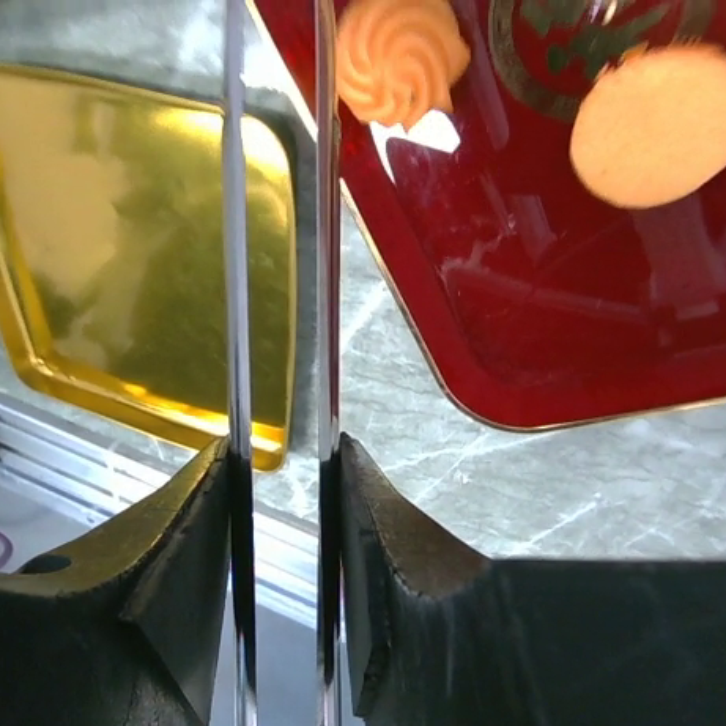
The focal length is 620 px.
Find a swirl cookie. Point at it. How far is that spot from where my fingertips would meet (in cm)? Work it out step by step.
Where the fingertips would meet: at (285, 451), depth ≈ 14.9 cm
Swirl cookie: at (402, 54), depth ≈ 17.8 cm
Forward = object depth - fingertip depth = 17.8 - 14.9 = 2.9 cm
Right of the fingertips ≈ 3.3 cm
Down from the fingertips ≈ -11.1 cm
Distance = √(forward² + right² + down²) = √(2.9² + 3.3² + (-11.1)²) = 11.9 cm
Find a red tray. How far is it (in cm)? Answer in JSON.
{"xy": [559, 307], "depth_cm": 21.5}
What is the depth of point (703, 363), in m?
0.20
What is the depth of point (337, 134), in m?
0.20
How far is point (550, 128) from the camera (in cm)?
18.4
